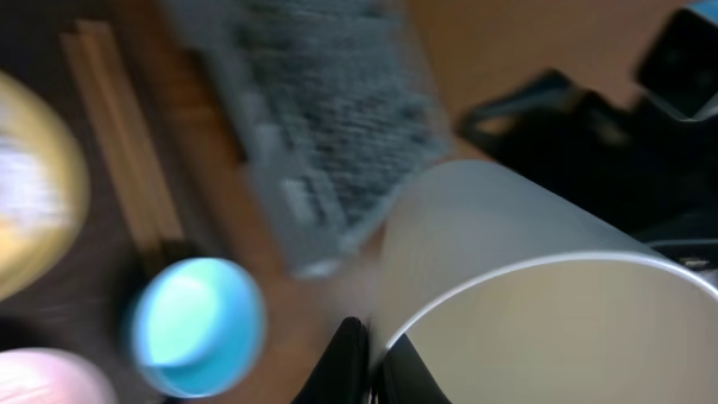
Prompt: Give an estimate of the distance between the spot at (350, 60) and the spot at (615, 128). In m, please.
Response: 0.511 meters

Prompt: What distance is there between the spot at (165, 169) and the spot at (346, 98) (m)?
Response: 0.333 meters

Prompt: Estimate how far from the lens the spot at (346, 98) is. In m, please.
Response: 0.643 meters

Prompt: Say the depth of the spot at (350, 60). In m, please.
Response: 0.654 meters

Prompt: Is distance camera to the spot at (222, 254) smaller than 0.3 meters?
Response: Nope

